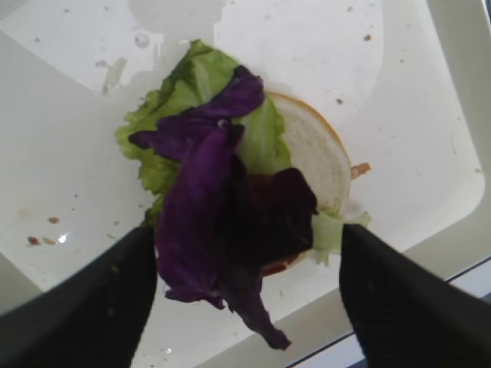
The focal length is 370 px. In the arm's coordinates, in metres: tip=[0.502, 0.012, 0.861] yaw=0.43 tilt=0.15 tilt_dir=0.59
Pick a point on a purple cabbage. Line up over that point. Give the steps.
Purple cabbage: pixel (215, 223)
Where the gripper would land: (247, 245)
Error right in the picture ≈ -0.009 m
Error up in the picture ≈ 0.004 m
Picture right, in the arm's axes = (cos(yaw), sin(yaw)) = (cos(0.43), sin(0.43)) = (0.909, 0.417)
Picture up, in the arm's axes = (-sin(yaw), cos(yaw)) = (-0.417, 0.909)
Move = error right × picture right + error up × picture up = -0.009 × (0.909, 0.417) + 0.004 × (-0.417, 0.909) = (-0.010, 0.000) m
Goal = tip + move = (0.502, 0.012) + (-0.010, 0.000) = (0.492, 0.012) m
Length of the move = √((-0.010)² + 0.000²) = 0.010 m
Lined up before the move (within 0.02 m)? 0.010 < 0.02, so yes
